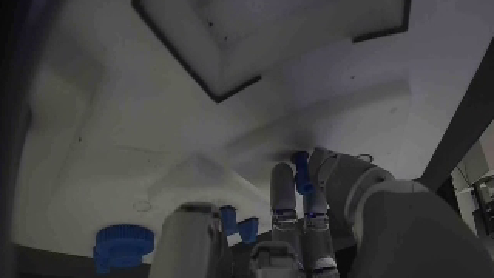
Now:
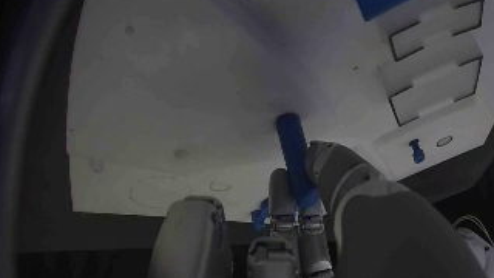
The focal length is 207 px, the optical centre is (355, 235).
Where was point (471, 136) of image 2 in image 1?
[404, 162]
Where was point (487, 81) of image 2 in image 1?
[436, 49]
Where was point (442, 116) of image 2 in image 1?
[346, 108]
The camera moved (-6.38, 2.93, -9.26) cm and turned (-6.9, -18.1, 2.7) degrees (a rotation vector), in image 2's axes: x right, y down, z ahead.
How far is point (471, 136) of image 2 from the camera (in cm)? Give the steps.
In image 1: (404, 162)
Lens distortion: too large to triangulate
Estimated depth ≈ 26.4 cm
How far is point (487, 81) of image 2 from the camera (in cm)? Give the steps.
In image 1: (436, 49)
Lens distortion: too large to triangulate
Estimated depth ≈ 15.2 cm
